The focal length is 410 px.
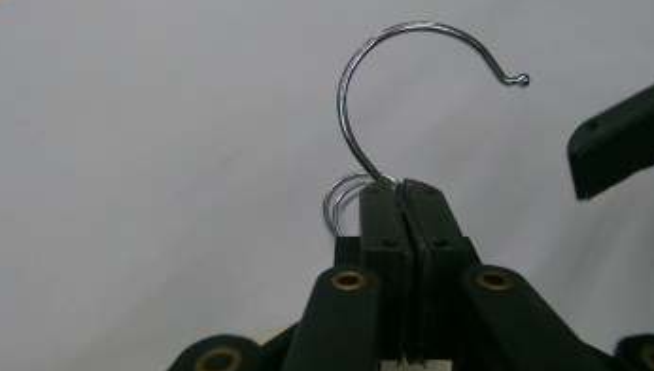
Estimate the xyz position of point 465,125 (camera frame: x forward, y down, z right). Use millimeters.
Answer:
(244, -36, 84)

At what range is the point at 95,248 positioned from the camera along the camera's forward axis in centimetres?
19.5

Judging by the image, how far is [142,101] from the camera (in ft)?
0.819

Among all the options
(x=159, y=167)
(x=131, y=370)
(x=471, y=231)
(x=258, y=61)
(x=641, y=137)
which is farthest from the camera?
(x=258, y=61)

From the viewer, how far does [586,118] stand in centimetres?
24.9

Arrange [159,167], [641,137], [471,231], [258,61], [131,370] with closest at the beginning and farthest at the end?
1. [641,137]
2. [131,370]
3. [471,231]
4. [159,167]
5. [258,61]

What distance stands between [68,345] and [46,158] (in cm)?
10.4

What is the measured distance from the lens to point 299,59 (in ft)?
0.899

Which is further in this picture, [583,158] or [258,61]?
[258,61]

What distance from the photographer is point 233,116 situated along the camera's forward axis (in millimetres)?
244

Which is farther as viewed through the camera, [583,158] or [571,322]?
[571,322]

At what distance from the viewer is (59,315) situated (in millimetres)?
178

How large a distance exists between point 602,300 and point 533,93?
13.9cm

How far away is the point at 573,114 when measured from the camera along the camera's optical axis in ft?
0.821

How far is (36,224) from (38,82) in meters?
0.102

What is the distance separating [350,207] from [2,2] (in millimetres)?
285

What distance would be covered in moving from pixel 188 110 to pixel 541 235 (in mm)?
207

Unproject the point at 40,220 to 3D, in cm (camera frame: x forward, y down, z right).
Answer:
(20.3, 1.7, -13.5)

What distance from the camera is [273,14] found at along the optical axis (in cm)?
30.1

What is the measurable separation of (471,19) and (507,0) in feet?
0.150

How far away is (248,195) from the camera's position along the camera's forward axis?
0.698 feet

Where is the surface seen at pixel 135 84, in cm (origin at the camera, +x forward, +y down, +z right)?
(25.7, -6.1, -11.6)

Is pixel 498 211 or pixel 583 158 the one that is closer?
pixel 583 158
